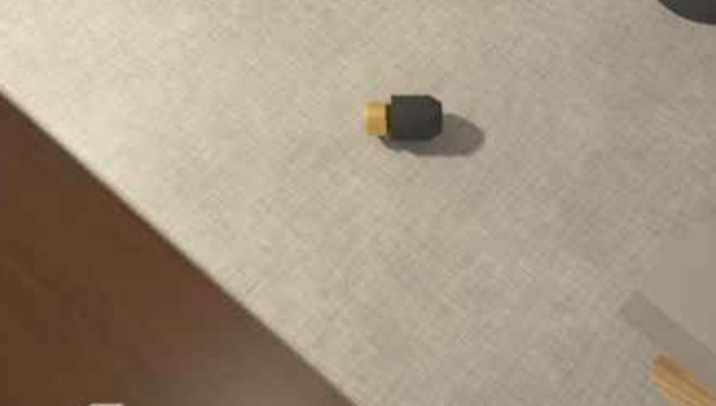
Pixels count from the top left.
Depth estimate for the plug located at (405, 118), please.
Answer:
41 centimetres
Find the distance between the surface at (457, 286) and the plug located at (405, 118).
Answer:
9 centimetres
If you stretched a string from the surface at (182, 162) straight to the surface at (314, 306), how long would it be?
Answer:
10 centimetres
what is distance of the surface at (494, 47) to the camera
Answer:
45 centimetres
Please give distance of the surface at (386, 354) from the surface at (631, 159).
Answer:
16 centimetres
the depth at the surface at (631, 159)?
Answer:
41 centimetres
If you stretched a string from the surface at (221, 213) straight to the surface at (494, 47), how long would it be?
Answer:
17 centimetres
